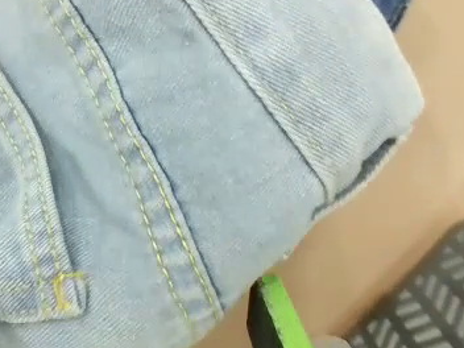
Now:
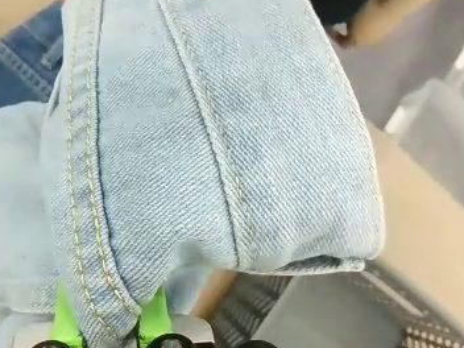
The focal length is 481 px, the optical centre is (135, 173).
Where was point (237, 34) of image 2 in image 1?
moved
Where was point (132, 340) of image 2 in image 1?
moved
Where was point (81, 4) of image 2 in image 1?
moved
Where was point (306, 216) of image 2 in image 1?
moved
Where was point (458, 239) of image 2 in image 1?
out of view
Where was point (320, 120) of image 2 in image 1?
moved
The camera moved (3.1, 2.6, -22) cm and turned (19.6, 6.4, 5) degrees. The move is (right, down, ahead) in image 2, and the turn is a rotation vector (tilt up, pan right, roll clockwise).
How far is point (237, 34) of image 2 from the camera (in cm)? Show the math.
Match in image 1: it moved, so can't triangulate
Estimated depth ≈ 11.5 cm
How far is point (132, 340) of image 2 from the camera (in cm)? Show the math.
Match in image 1: it moved, so can't triangulate
Estimated depth ≈ 12.2 cm
